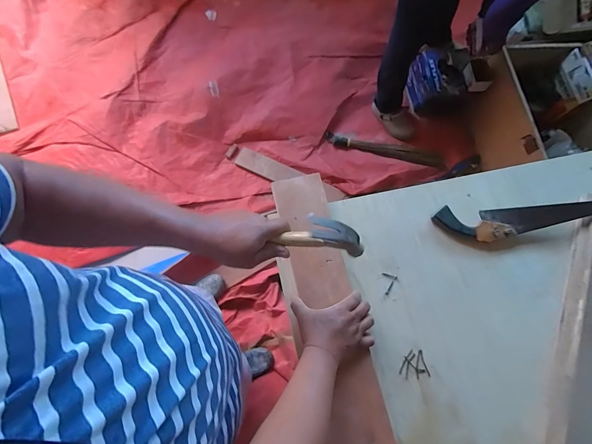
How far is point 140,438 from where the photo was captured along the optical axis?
0.801 ft

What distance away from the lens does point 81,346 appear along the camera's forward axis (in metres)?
0.233

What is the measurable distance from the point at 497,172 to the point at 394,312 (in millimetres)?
417

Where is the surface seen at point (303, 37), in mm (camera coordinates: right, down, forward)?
(39, -964, 1579)

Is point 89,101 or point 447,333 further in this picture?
point 89,101

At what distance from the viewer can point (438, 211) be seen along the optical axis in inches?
25.54

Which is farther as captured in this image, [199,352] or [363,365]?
[363,365]

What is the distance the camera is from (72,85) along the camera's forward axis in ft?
4.706

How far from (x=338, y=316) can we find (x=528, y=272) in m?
0.446

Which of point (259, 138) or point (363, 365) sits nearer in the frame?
point (363, 365)

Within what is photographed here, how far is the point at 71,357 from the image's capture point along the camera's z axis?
0.729 ft

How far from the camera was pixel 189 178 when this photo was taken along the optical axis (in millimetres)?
1440

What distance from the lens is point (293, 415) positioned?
0.382 metres

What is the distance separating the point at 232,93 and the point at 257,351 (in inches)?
47.89

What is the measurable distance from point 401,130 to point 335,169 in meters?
0.444

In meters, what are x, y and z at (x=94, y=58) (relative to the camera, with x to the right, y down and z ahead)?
(-0.992, -0.805, 1.482)

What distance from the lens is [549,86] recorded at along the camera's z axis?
153.1cm

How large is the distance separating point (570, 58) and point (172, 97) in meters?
1.958

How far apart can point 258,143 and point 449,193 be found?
3.459 ft

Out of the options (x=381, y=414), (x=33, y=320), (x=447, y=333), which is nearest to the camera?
(x=33, y=320)

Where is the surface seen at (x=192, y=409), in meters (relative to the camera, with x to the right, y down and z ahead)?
(-0.105, 0.190, 0.306)

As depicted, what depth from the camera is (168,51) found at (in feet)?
4.977

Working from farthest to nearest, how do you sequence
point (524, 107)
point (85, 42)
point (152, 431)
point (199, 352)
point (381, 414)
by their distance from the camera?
point (85, 42) → point (524, 107) → point (381, 414) → point (199, 352) → point (152, 431)
